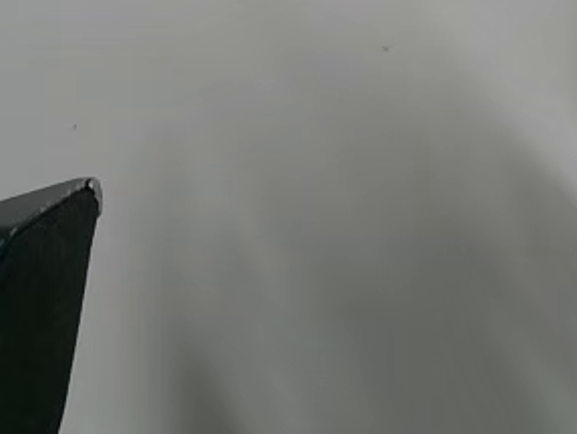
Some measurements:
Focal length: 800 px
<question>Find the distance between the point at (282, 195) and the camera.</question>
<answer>about 0.175 meters</answer>
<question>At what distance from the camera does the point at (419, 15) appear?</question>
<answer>about 0.188 meters</answer>
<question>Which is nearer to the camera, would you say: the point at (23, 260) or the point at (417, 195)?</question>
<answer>the point at (23, 260)</answer>
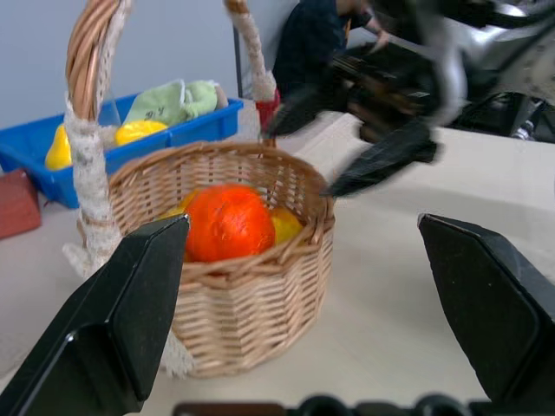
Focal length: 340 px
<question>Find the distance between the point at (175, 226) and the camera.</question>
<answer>about 0.093 meters</answer>
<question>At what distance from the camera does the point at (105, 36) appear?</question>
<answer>about 0.153 meters</answer>
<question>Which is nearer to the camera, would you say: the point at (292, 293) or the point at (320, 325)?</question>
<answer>the point at (292, 293)</answer>
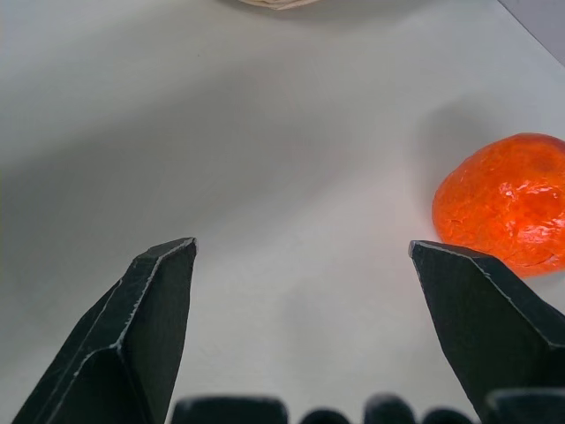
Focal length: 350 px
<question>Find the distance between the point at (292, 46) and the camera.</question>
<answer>about 0.226 meters</answer>
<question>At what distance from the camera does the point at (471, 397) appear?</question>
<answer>about 0.073 meters</answer>
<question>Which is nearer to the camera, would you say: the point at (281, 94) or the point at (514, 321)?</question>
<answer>the point at (514, 321)</answer>
